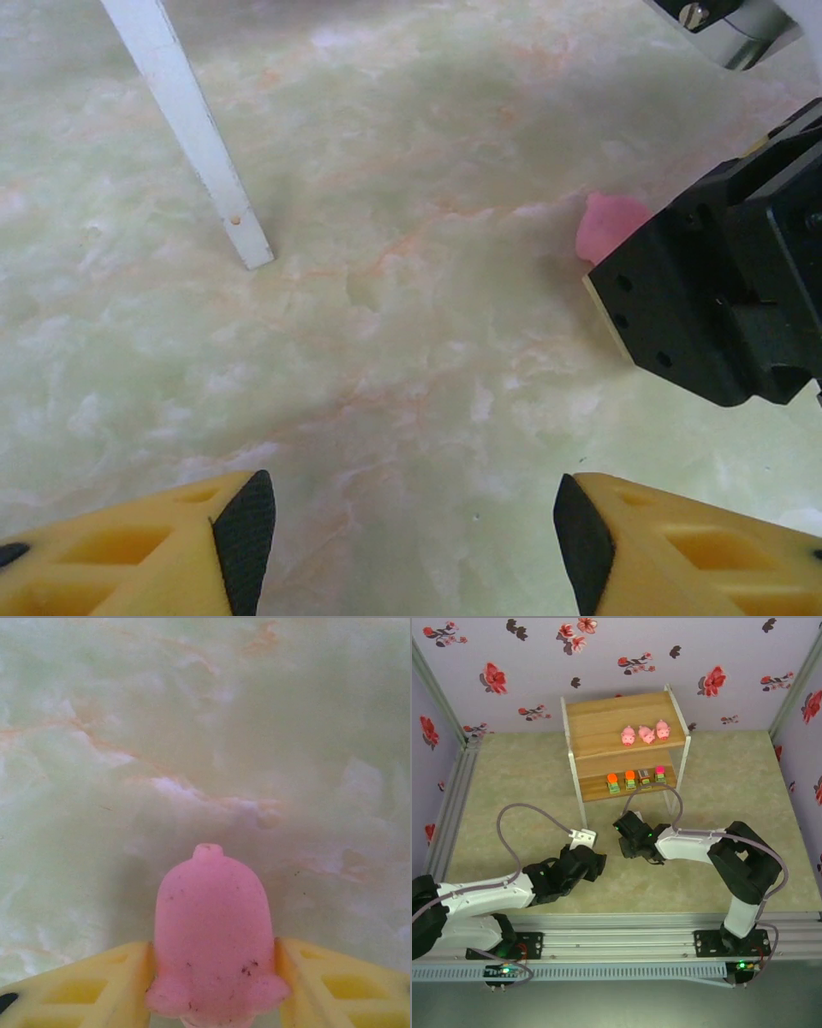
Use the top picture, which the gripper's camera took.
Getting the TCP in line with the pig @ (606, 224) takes 7.4 cm to the right and 0.4 cm up.
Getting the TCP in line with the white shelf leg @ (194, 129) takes 6.3 cm to the left and 4.8 cm up.
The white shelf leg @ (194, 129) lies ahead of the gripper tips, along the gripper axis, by 7.7 cm.
